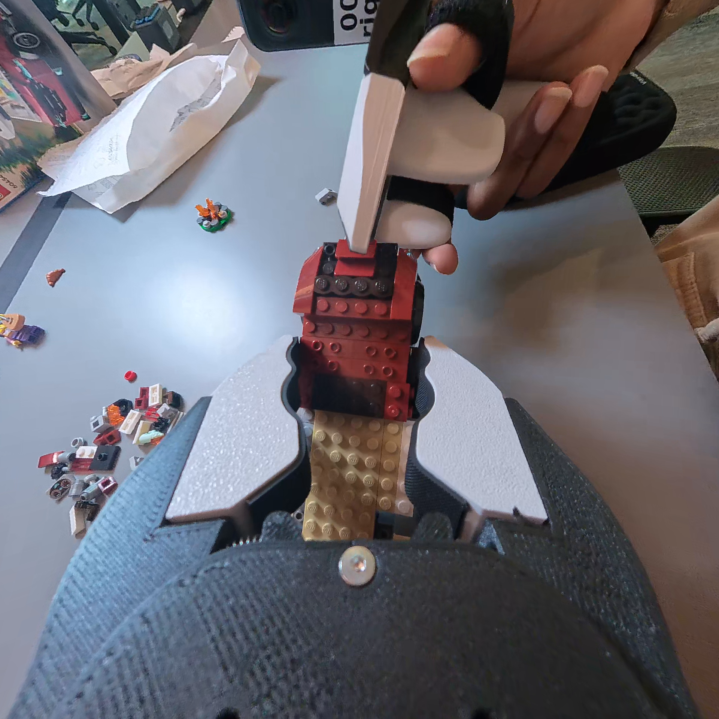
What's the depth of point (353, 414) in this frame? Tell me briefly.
About 12.4 cm from the camera.
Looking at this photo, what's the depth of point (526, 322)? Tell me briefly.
Approximately 19.4 cm.
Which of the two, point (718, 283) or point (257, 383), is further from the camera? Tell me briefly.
I'd go with point (718, 283).
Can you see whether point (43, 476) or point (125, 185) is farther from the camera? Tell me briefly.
It would be point (125, 185).
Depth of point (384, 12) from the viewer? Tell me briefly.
Looks like 9.9 cm.
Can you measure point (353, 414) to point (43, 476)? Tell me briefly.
Best guess: 25.2 cm.
